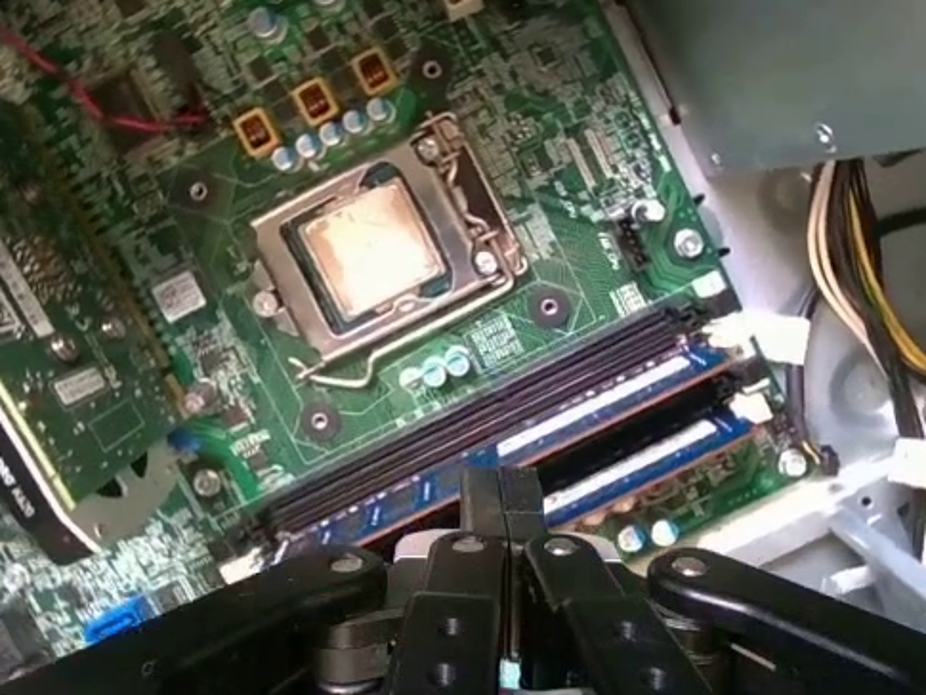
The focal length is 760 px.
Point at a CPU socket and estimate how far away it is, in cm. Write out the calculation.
Position in the image: (384, 249)
Edge pixels: (263, 313), (491, 194)
Apparent span = √((491 - 263)² + (313 - 194)²) = 257 px
Physical span ≈ 7.4 cm
Depth = focal length × physical span / apparent span = 760 × 7.4 / 257 = 21.9 cm
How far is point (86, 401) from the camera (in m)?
0.172
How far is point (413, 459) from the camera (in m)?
0.217
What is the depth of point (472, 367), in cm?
22.0
